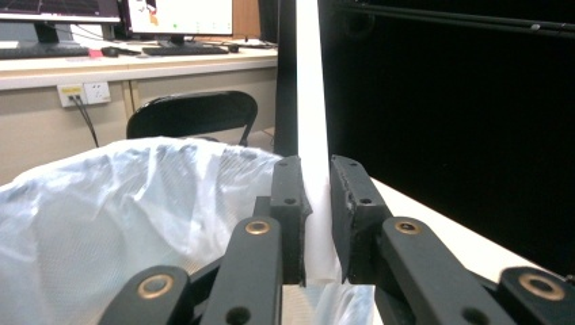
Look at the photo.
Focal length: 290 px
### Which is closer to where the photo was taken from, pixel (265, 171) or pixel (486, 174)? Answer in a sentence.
I'd say pixel (265, 171).

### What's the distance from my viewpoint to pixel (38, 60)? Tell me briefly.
Roughly 108.9 cm.

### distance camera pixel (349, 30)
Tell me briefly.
Around 140.8 cm.

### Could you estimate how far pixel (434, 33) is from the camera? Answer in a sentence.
The camera is 113.3 cm from pixel (434, 33).

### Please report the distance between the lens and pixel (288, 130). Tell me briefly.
Estimated at 158.1 cm.

